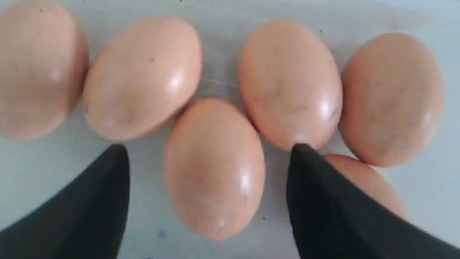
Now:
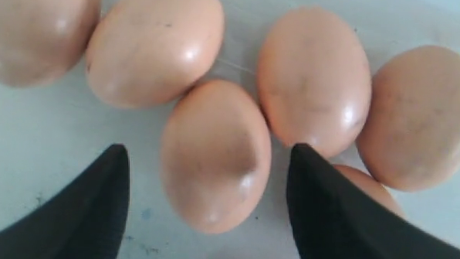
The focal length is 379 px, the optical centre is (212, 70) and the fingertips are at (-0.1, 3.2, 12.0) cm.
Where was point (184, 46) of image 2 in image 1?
[169, 75]
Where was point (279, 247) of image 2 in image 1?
[289, 242]
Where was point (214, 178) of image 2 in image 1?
[217, 188]
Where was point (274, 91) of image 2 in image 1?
[256, 99]
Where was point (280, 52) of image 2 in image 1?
[255, 64]
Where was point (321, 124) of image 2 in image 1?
[303, 120]
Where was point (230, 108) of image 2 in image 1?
[220, 122]
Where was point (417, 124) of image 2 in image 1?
[387, 105]
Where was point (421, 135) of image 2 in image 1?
[391, 114]
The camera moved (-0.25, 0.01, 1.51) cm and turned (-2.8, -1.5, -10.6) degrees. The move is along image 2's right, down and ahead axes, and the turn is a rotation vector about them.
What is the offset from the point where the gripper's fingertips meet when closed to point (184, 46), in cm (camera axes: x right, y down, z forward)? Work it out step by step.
In image 1: (169, 75)
Lens distortion: small
With the camera's turn undone = (169, 75) rotated by (2.8, 1.5, 10.6) degrees = (180, 50)
Shift in x = 180 - 184 = -4 px, too small to triangulate
Depth ≈ 13.1 cm
Right of the camera = (x - centre x) * depth / focal length = (184 - 212) * 13.1 / 379 = -1.0 cm
Down from the camera = (y - centre y) * depth / focal length = (46 - 70) * 13.1 / 379 = -0.8 cm
From the fingertips = (right, down, depth) - fingertips = (-1.0, -0.8, 13.1) - (-0.1, 3.2, 12.0) = (-0.9, -4.0, 1.1) cm
Between the fingers? no
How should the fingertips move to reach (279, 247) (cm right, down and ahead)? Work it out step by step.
In image 1: (289, 242)
Lens distortion: small
With the camera's turn undone = (289, 242) rotated by (2.8, 1.5, 10.6) degrees = (267, 233)
Shift in y = 233 - 247 = -14 px
Pixels from centre = 233 - 70 = 163 px
Depth = (focal length * move down - pixels from centre * move ahead) / shift = (379 * 0.01 - 163 * 1.51) / (-14) = (3.79 - 246.13) / (-14) = -242.34 / (-14) = 17.3 cm
Right of the camera = (x - centre x) * depth / focal length = (279 - 212) * 17.3 / 379 = 3.1 cm
Down from the camera = (y - centre y) * depth / focal length = (247 - 70) * 17.3 / 379 = 8.1 cm
From the fingertips = (right, down, depth) - fingertips = (3.1, 8.1, 17.3) - (-0.1, 3.2, 12.0) = (3.2, 4.9, 5.3) cm
Between the fingers? no
